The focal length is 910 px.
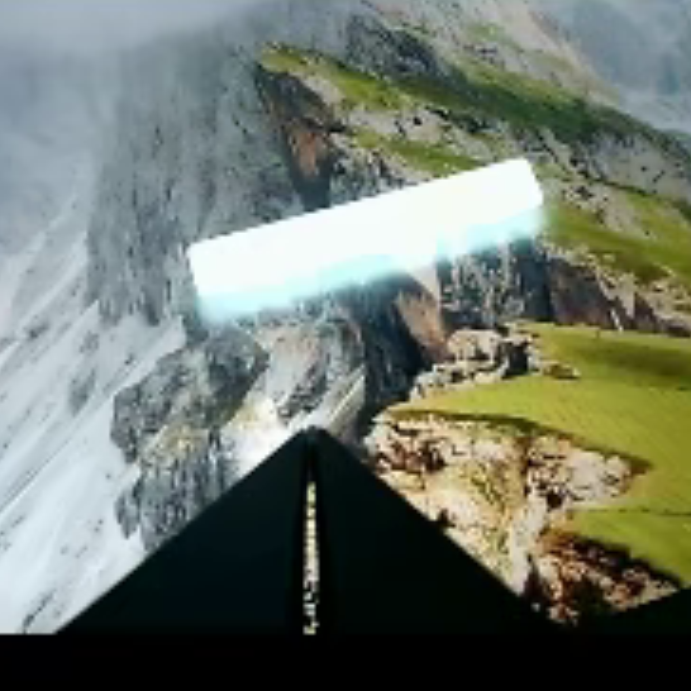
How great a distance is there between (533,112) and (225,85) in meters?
0.228

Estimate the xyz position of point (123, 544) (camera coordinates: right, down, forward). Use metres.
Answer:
(-0.133, 0.120, 0.542)

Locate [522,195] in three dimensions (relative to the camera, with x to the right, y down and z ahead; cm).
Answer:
(12.5, -10.7, 65.5)

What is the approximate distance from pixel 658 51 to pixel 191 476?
19.04 inches

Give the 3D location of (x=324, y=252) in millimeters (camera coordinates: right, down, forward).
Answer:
(-14, -63, 618)

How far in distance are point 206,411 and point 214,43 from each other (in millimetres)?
267

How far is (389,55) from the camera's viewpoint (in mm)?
672

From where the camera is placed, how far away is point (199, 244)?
24.17 inches

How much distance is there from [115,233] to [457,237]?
0.233 metres

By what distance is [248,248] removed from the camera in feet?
2.009

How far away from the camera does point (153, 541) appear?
54.5 cm

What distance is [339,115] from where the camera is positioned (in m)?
0.649

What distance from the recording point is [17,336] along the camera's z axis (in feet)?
1.893

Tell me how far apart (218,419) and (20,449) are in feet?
0.407

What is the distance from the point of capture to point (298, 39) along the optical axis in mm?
658

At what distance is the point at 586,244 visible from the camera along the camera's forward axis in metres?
0.649

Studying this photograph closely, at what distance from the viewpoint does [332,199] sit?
0.629 m

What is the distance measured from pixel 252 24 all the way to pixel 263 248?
0.565 ft
